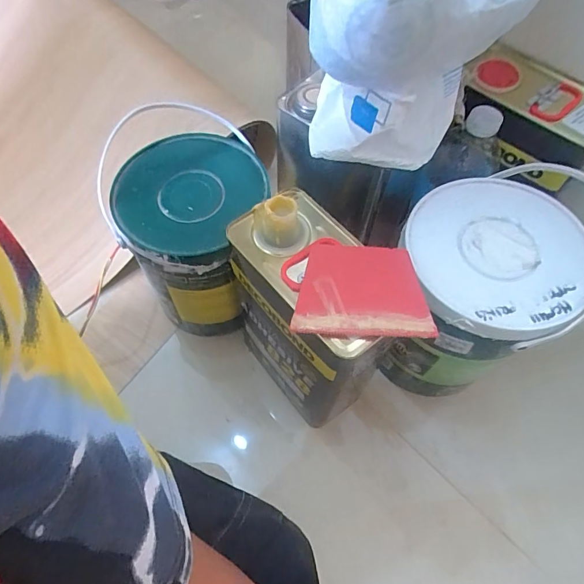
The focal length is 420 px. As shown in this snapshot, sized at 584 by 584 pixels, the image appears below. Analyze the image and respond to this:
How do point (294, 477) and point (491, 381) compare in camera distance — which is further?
point (491, 381)

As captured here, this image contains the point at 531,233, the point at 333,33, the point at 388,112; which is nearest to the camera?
the point at 333,33

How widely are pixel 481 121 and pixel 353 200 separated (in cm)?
21.7

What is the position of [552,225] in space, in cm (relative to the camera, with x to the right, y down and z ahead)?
(25.0, -6.1, 43.5)

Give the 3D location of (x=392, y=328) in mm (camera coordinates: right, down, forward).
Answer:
(76, 30, 332)

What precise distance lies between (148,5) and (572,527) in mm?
1441

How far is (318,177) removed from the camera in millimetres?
591

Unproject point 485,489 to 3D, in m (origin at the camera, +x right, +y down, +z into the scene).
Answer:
(0.230, 0.239, 0.505)

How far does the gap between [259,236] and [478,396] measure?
368mm

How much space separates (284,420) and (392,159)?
0.335 metres

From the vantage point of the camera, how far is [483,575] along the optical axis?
460 mm

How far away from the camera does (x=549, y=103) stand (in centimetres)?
48.2

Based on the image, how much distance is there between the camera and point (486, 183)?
1.517 feet

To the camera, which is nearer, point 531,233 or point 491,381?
point 531,233

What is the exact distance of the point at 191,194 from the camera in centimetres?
46.6

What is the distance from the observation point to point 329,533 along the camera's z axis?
47.5 cm

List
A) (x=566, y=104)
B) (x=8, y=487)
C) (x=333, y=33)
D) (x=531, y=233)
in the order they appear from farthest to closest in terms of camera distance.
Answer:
(x=566, y=104)
(x=531, y=233)
(x=333, y=33)
(x=8, y=487)

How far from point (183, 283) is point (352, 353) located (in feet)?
0.728

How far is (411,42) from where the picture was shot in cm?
29.0

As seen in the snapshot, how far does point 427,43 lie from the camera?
0.294 meters

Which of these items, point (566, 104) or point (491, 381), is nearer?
point (566, 104)

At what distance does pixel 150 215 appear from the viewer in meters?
0.449

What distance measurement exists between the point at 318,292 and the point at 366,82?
165 millimetres
